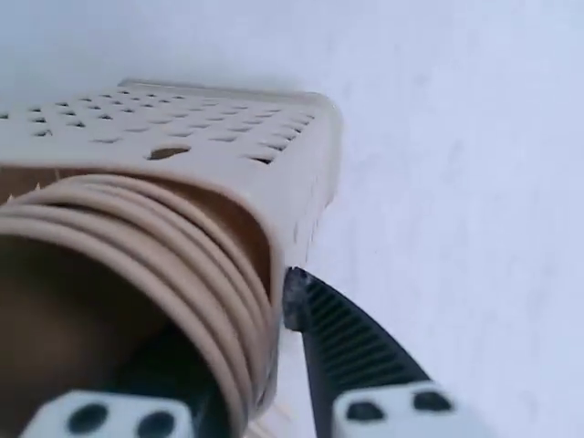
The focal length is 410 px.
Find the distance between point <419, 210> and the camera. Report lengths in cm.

27.5

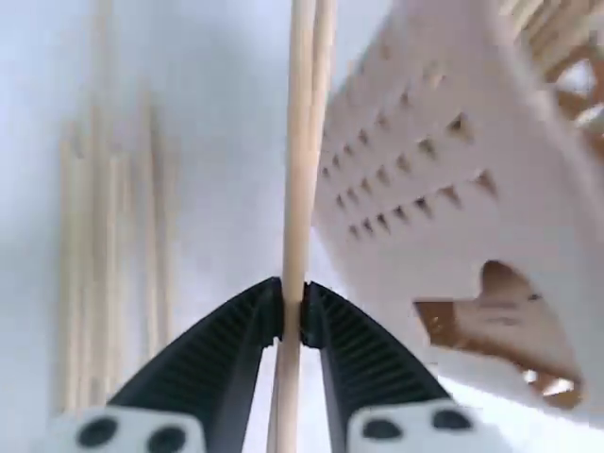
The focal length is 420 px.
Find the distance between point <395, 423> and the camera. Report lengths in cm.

7.6

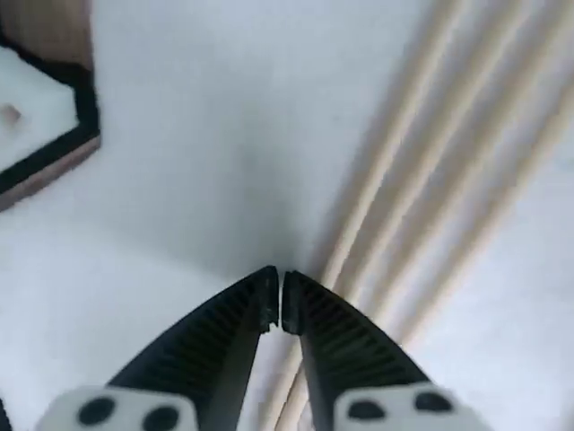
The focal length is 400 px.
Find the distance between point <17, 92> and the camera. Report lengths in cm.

9.4

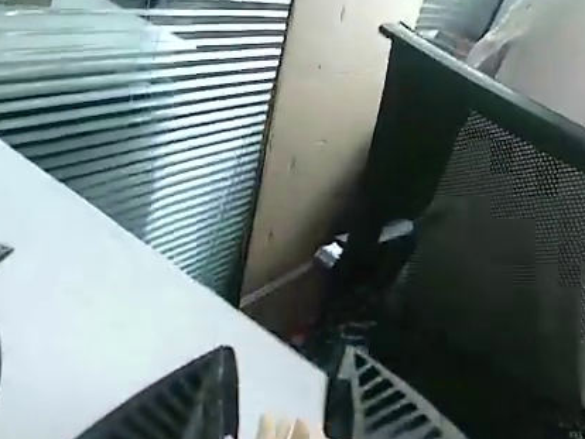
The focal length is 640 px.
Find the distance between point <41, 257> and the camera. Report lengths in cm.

46.2

